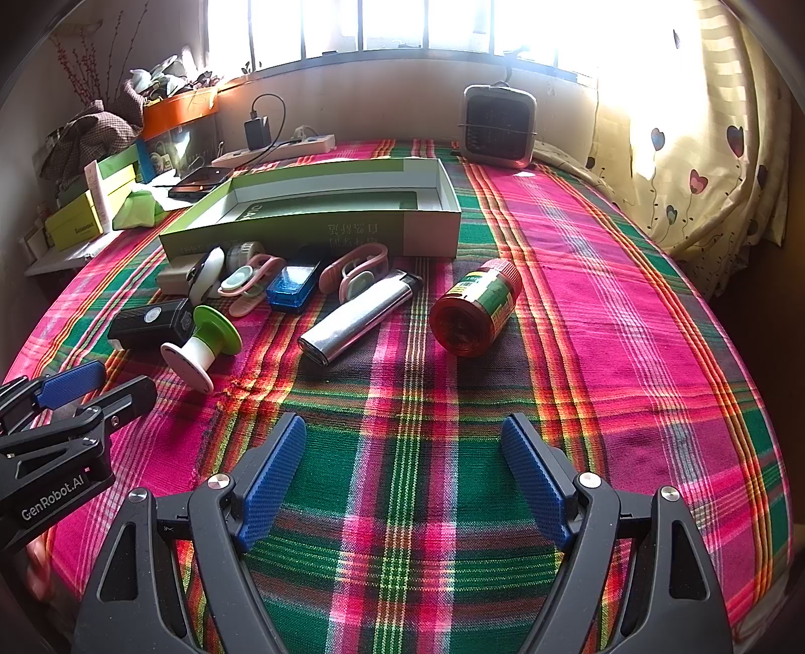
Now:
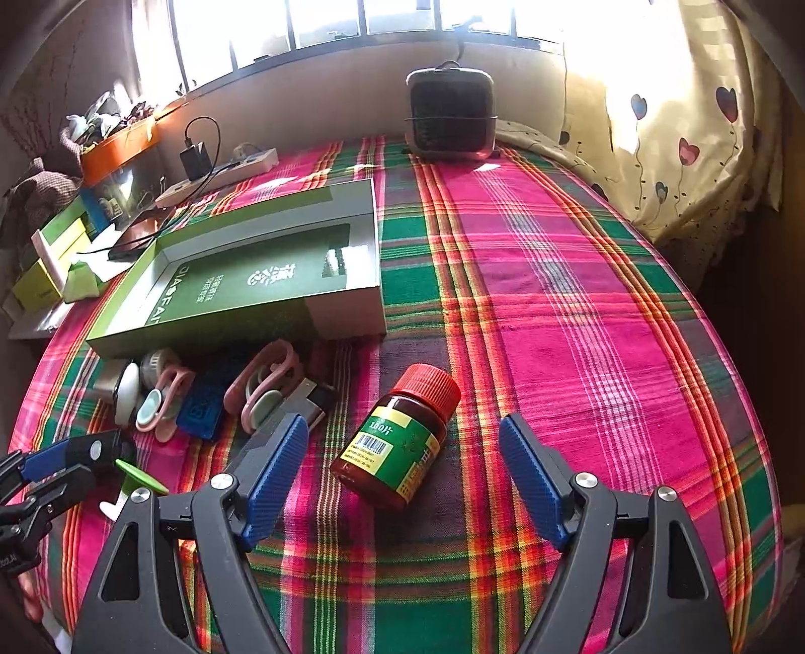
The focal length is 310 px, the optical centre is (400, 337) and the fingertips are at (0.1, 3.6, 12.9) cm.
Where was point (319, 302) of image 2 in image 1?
[412, 217]
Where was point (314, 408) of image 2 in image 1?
[404, 287]
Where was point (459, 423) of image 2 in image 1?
[517, 314]
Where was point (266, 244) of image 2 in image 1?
[340, 196]
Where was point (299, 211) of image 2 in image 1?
[371, 175]
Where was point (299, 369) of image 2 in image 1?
[387, 265]
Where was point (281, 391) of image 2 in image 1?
[374, 275]
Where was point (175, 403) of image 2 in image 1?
[261, 282]
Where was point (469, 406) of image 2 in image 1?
[523, 305]
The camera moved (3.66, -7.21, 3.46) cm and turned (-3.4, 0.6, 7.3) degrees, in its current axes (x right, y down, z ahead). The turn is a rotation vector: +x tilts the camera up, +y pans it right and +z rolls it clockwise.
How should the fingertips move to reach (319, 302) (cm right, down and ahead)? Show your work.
Match in image 1: (412, 217)
Lens distortion: too large to triangulate
Depth: about 15.2 cm
Right of the camera: about -4.1 cm
Down from the camera: about -1.8 cm
Offset = (right, down, depth) - fingertips = (-4.1, -1.8, 15.2) - (0.1, 3.6, 12.9) = (-4.2, -5.4, 2.3) cm
Would the fingertips close on that exact spot? no
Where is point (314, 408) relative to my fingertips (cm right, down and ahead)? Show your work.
Match in image 1: (404, 287)
Lens distortion: small
Corrected for the turn = (404, 287) rotated by (3.4, -0.6, -7.3) degrees = (393, 268)
Shift in y = 268 - 408 = -140 px
Pixels from centre = 268 - 337 = -69 px
Depth = (focal length * move down - pixels from centre * move ahead) / shift = (310 * (-7.21) - (-69) * 3.46) / (-140) = (-2235.1 - (-238.74)) / (-140) = -1996.36 / (-140) = 14.3 cm
Right of the camera: about -4.2 cm
Down from the camera: about 3.4 cm
Offset = (right, down, depth) - fingertips = (-4.2, 3.4, 14.3) - (0.1, 3.6, 12.9) = (-4.3, -0.2, 1.4) cm
Would the fingertips close on that exact spot? maybe
